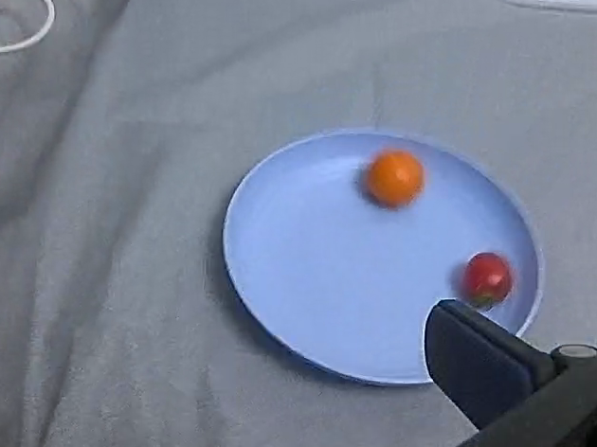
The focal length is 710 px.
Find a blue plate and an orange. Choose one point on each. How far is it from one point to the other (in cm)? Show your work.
Blue plate: pixel (344, 277), depth ≈ 41.4 cm
Orange: pixel (397, 174), depth ≈ 44.2 cm
Gap across the image ≈ 7.3 cm
Depth gap = 44.2 - 41.4 = 2.8 cm
Total distance = sqrt(gap across the image^2 + depth gap^2) = sqrt(7.3^2 + 2.8^2) = 7.8 cm
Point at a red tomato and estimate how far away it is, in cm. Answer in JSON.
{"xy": [486, 277], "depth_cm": 38.8}
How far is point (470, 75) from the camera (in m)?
0.568
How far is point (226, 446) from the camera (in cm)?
33.8
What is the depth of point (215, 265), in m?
0.420
